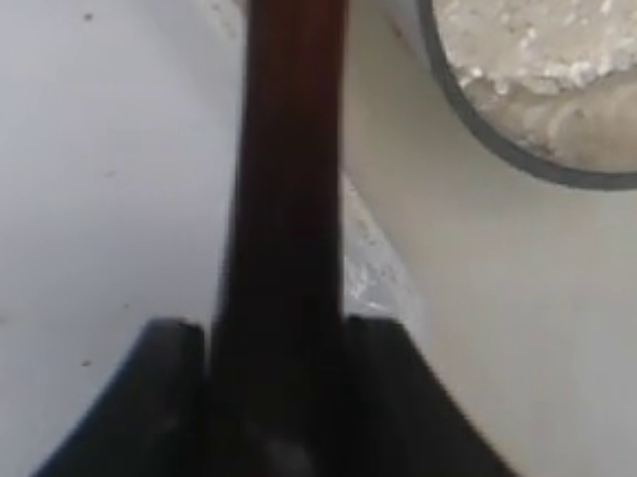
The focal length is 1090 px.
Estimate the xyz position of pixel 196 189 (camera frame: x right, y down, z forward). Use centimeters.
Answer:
(-2.7, -1.1, 24.1)

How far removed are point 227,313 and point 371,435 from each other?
0.019 m

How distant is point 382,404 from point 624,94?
133 mm

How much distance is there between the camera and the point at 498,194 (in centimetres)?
29.5

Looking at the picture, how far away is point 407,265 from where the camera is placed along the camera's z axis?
0.296 meters

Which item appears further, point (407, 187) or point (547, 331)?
point (547, 331)

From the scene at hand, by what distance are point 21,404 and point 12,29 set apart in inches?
3.95

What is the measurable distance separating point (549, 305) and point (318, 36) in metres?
0.260

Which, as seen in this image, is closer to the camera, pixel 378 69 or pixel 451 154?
pixel 378 69

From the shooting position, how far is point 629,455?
435 millimetres

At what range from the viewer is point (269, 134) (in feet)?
0.320

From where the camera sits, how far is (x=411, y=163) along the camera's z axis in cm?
27.1

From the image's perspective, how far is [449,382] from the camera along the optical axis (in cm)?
34.4

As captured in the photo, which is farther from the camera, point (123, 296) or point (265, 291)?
point (123, 296)

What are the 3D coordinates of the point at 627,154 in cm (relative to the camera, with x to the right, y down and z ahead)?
(5.6, -1.6, 20.1)

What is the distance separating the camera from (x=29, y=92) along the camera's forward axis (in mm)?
205

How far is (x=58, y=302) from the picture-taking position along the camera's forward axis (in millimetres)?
244

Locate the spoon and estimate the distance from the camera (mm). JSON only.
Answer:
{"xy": [289, 21], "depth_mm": 93}
